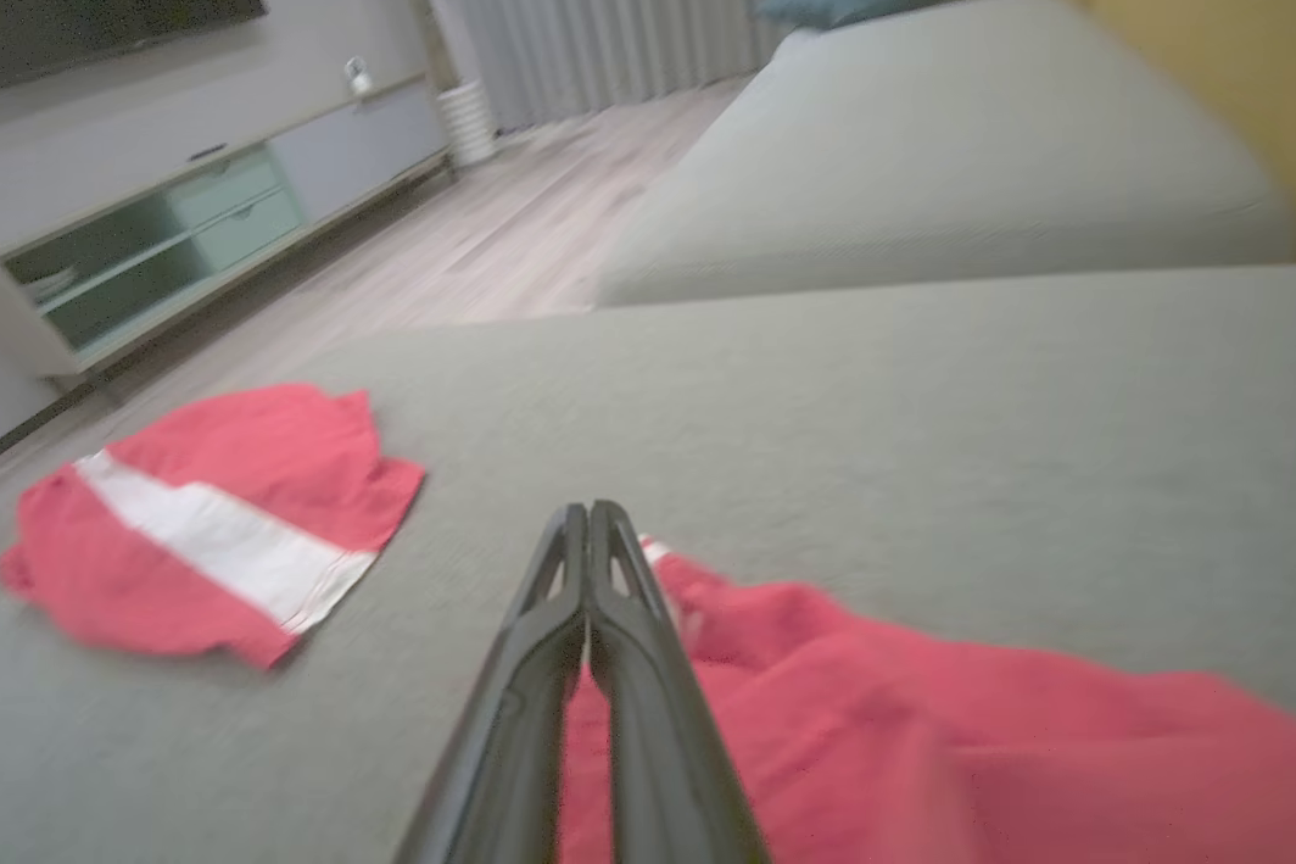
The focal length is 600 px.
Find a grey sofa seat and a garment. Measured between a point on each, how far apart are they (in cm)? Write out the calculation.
Grey sofa seat: at (1038, 457), depth ≈ 20.1 cm
Garment: at (205, 533), depth ≈ 29.3 cm
Difference across the image ≈ 34.2 cm
Depth difference = 29.3 - 20.1 = 9.2 cm
Total distance = √(difference across the image² + depth difference²) = √(34.2² + 9.2²) = 35.4 cm
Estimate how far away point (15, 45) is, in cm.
163.9
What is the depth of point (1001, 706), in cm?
12.9
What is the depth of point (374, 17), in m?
2.880
